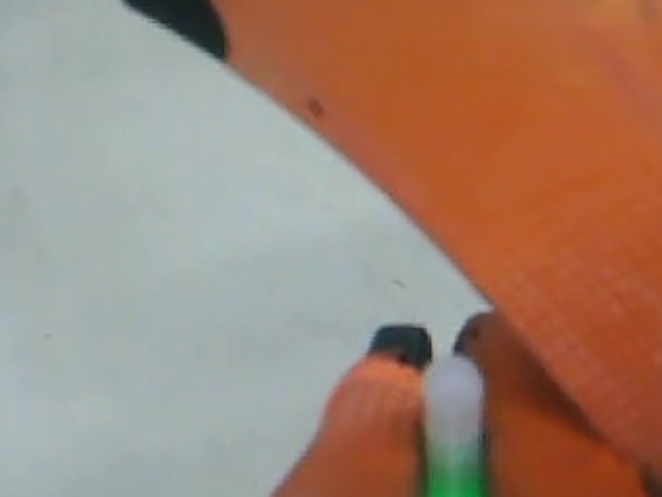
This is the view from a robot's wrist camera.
[INFO] the stick @ <449, 472> z distance from camera (centimeters): 10
[INFO] closer to camera (point <199, 438> vs point <320, 214>): point <199, 438>
[INFO] point <612, 479>/point <290, 341> closer to camera: point <612, 479>
[INFO] depth difference (point <163, 339> farther than point <591, 432>) (centimeters): 29
[INFO] point <174, 168> z-depth (centimeters): 44
[INFO] d(point <174, 168>, the stick @ <449, 472>) (centimeters): 35
